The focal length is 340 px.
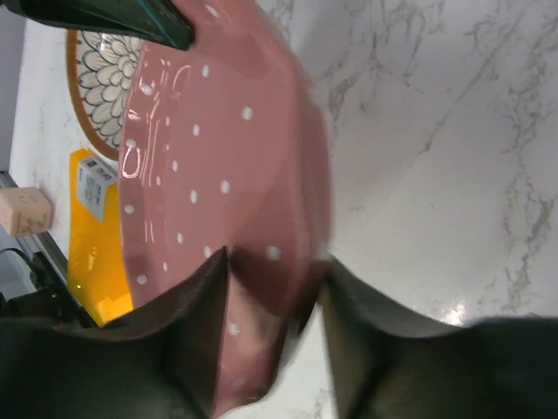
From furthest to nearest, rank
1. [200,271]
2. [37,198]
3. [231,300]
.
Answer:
[37,198]
[231,300]
[200,271]

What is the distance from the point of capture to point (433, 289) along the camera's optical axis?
229 millimetres

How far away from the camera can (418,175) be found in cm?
22.5

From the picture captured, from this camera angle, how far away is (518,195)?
19.6 cm

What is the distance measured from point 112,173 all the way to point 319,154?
0.375 meters

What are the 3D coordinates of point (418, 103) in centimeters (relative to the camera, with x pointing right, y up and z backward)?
(9.1, 6.9, -21.9)

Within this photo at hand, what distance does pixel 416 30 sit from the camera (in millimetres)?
214

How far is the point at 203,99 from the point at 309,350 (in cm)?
22.6

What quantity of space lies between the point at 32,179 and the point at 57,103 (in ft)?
0.548

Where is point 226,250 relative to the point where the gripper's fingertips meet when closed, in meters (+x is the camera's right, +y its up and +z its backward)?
(-0.021, 0.003, -0.001)

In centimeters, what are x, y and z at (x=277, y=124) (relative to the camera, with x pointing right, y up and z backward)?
(0.0, 3.3, -12.9)

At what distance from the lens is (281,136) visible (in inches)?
5.05

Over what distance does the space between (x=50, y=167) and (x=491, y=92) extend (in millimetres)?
584

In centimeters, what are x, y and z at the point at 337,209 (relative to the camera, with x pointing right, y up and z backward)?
(4.6, 0.1, -26.2)

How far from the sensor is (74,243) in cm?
50.3

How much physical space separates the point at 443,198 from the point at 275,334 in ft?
0.491

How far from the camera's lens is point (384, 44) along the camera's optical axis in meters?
0.226

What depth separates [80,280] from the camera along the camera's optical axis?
51.3cm

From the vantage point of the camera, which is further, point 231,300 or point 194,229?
point 194,229

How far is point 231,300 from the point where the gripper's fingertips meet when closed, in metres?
0.028

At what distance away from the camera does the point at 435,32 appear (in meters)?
0.208

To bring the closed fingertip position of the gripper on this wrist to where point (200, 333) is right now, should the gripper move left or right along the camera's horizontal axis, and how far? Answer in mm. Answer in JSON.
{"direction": "left", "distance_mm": 20}

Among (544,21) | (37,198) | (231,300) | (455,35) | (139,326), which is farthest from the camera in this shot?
(37,198)

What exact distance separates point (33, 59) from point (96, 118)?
249 millimetres

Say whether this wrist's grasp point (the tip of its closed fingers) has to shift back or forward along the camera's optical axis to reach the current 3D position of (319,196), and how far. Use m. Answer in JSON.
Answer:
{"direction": "back", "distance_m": 0.025}

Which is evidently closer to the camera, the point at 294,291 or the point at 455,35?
the point at 294,291

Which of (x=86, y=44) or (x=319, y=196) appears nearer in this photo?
(x=319, y=196)
